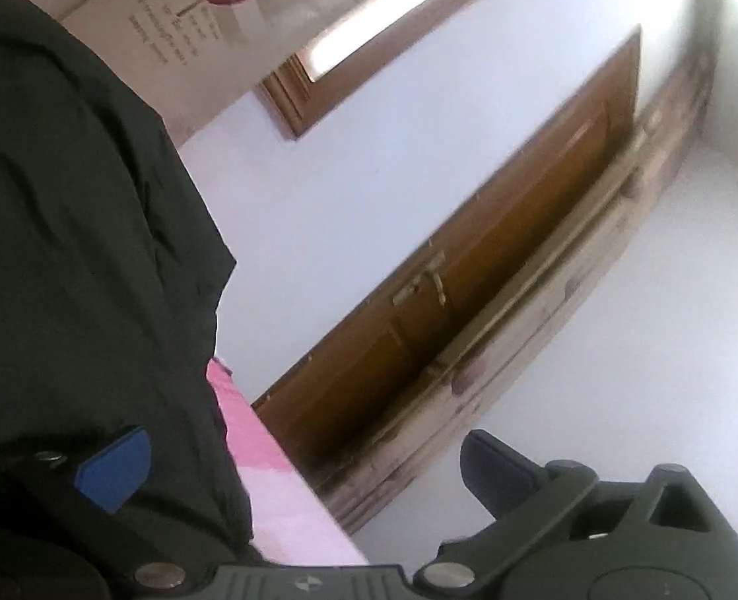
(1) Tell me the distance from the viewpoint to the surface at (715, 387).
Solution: Close to 164.6 cm.
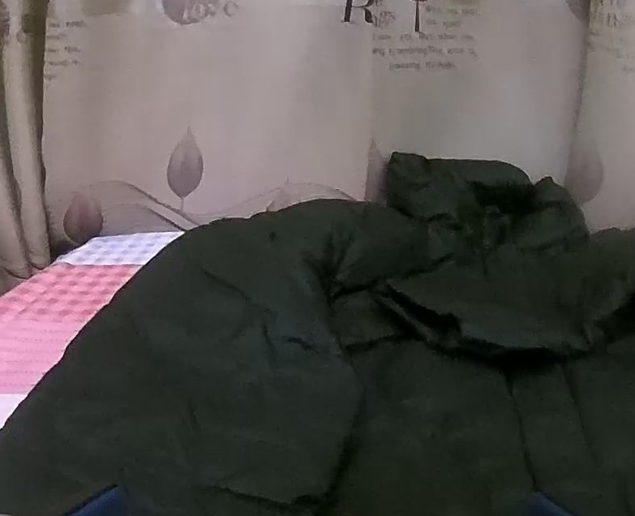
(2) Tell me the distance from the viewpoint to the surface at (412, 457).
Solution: Close to 29.9 cm.
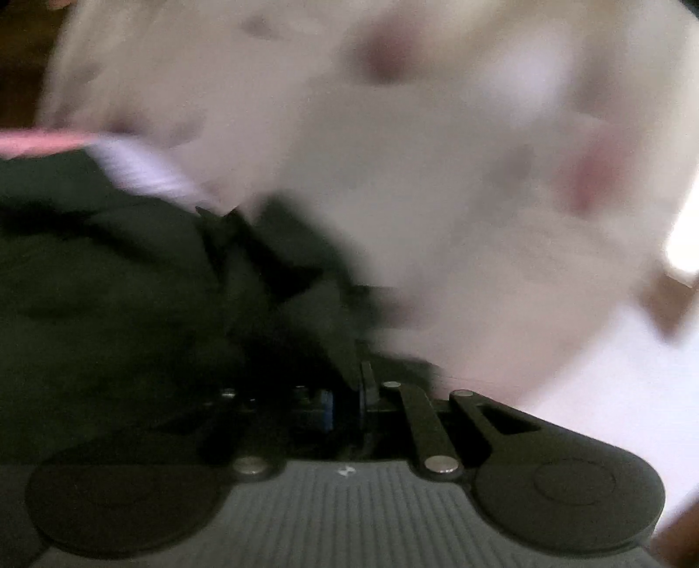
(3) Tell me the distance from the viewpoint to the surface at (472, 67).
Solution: Close to 29.2 cm.
